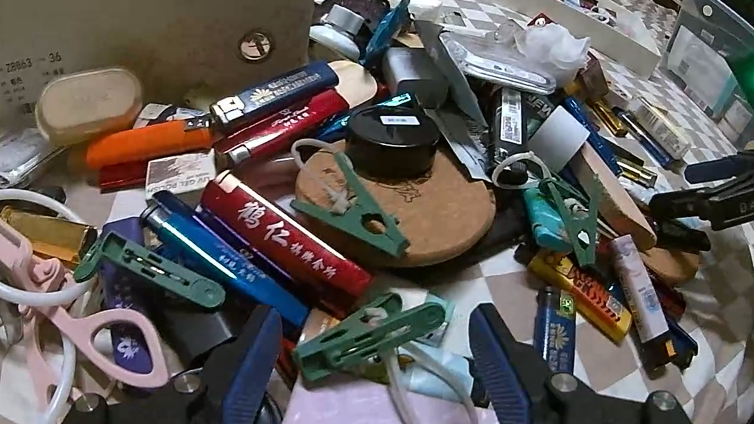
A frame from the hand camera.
- If the red lighter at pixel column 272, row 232 and the green clothespin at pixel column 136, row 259 swapped places, which one would move rightward in the picture, the red lighter or the green clothespin?
= the green clothespin
- Starting from the centre of the picture, which direction leads toward the green clothespin, left or right?
= left
